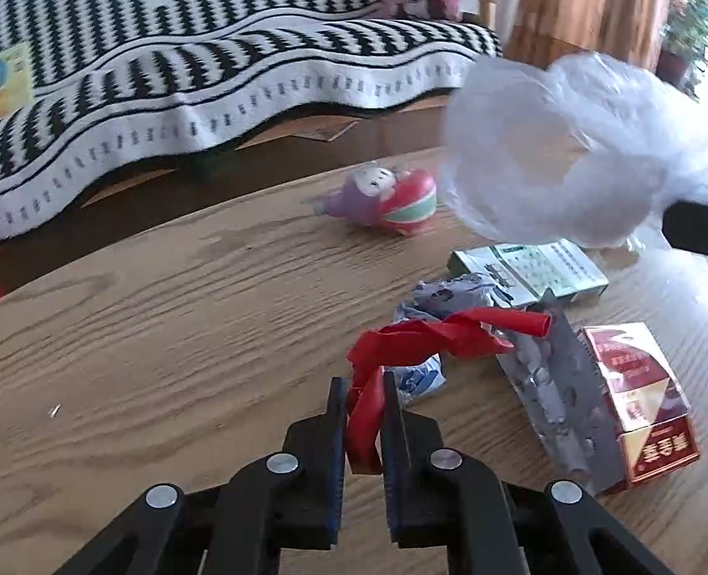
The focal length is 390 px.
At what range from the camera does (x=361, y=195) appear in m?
0.25

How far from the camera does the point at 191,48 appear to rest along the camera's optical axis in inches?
28.82

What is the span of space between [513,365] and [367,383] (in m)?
0.13

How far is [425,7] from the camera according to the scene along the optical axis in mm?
925

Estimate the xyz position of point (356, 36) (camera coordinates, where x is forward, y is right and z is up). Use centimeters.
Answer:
(77.0, 0.4, 58.5)

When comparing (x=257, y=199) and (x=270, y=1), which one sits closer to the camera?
(x=257, y=199)

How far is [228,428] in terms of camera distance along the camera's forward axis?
0.17m

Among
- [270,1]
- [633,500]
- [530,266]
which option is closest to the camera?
[633,500]

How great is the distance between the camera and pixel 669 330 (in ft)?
0.70

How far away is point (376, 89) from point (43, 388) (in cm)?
86.2

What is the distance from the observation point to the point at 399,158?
36.3 cm

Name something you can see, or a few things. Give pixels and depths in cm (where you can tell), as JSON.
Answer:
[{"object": "green-and-white carton", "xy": [535, 270], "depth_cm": 23.3}, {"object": "round wooden table", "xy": [134, 361], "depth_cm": 20.0}, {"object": "crumpled red plastic strip", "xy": [444, 338], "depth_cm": 9.7}, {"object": "grey blister sheet", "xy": [552, 387], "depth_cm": 18.2}, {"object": "clear plastic bag", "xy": [557, 159]}, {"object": "red cigarette box", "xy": [643, 397], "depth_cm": 15.2}]

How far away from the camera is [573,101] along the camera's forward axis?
0.10 meters

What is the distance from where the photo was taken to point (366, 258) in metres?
0.26

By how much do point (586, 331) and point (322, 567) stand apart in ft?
0.57

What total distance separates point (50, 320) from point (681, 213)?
359 mm

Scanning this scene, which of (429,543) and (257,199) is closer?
(429,543)

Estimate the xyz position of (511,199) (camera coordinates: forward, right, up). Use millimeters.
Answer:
(115, 50, 28)
